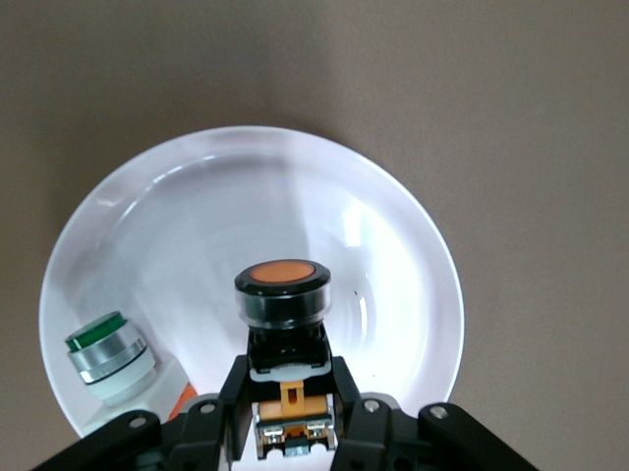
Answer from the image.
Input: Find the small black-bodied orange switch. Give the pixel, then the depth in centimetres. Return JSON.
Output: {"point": [284, 315], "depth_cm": 12.4}
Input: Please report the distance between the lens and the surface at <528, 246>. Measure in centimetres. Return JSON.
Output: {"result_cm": 18.5}
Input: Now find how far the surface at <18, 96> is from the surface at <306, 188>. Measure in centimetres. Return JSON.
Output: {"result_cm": 12.7}
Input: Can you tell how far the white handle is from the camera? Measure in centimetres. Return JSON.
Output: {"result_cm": null}
